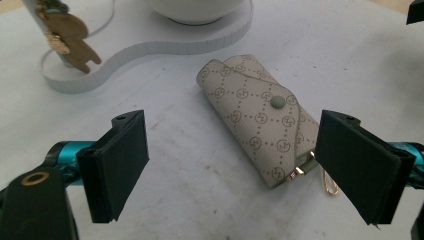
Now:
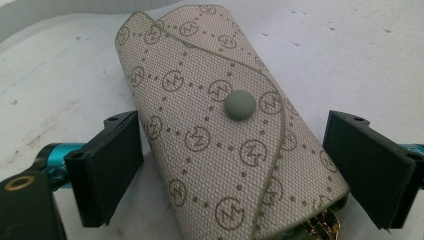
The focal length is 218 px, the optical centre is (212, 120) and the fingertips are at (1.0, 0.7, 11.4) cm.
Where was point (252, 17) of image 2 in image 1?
[268, 60]
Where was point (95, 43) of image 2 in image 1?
[175, 72]
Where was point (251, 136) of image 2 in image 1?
[285, 114]
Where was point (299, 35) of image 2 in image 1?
[296, 70]
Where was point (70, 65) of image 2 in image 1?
[163, 85]
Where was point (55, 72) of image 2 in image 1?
[155, 88]
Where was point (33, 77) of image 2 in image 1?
[142, 91]
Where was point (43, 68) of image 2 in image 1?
[147, 86]
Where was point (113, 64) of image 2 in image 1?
[190, 85]
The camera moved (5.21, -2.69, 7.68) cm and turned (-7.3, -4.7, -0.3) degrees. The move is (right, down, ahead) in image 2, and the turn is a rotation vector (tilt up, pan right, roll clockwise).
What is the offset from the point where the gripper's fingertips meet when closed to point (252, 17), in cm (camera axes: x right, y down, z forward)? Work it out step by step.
Same point in image 1: (268, 60)
Lens distortion: small
With the camera's turn undone = (268, 60) rotated by (7.3, 4.7, 0.3) degrees = (291, 27)
Parallax in x = 291 - 252 = 39 px
Pixels from centre = 291 - 212 = 79 px
Depth = (focal length * move right - pixels from centre * move ahead) / parallax = (218 * 5.21 - 79 * 7.68) / 39 = (1135.78 - 606.72) / 39 = 529.06 / 39 = 13.6 cm
Right of the camera = (x - centre x) * depth / focal length = (252 - 212) * 13.6 / 218 = 2.5 cm
Down from the camera = (y - centre y) * depth / focal length = (17 - 120) * 13.6 / 218 = -6.4 cm
From the fingertips = (right, down, depth) - fingertips = (2.5, -6.4, 13.6) - (1.0, 0.7, 11.4) = (1.5, -7.1, 2.2) cm
Would the fingertips close on that exact spot? no
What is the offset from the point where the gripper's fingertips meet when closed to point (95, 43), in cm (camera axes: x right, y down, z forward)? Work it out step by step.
Same point in image 1: (175, 72)
Lens distortion: small
With the camera's turn undone = (175, 72) rotated by (7.3, 4.7, 0.3) degrees = (193, 42)
Parallax in x = 193 - 95 = 98 px
Pixels from centre = 193 - 212 = -19 px
Depth = (focal length * move right - pixels from centre * move ahead) / parallax = (218 * 5.21 - (-19) * 7.68) / 98 = (1135.78 - (-145.92)) / 98 = 1281.7 / 98 = 13.1 cm
Right of the camera = (x - centre x) * depth / focal length = (95 - 212) * 13.1 / 218 = -7.0 cm
Down from the camera = (y - centre y) * depth / focal length = (43 - 120) * 13.1 / 218 = -4.6 cm
From the fingertips = (right, down, depth) - fingertips = (-7.0, -4.6, 13.1) - (1.0, 0.7, 11.4) = (-8.0, -5.3, 1.7) cm
Would the fingertips close on that exact spot? no
